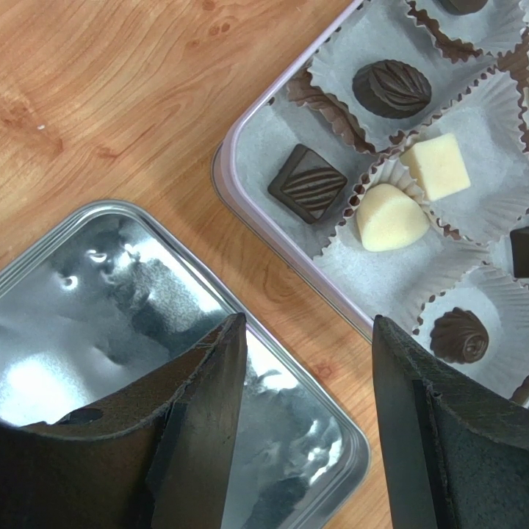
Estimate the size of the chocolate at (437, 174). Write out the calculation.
Real size: about 2.7 cm
Edges: (424, 140), (445, 195)
Size in the image = sqrt((445 - 424)^2 + (195 - 140)^2) = 59 px
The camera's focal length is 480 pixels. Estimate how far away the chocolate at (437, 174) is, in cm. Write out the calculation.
Distance from the camera = focal length * real size / size in the image = 480 * 2.7 / 59 = 22.0 cm
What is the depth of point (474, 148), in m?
0.233
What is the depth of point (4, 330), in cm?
19.6
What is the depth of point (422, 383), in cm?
9.1
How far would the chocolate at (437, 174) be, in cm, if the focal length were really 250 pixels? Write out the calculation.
Distance from the camera = focal length * real size / size in the image = 250 * 2.7 / 59 = 11.4 cm
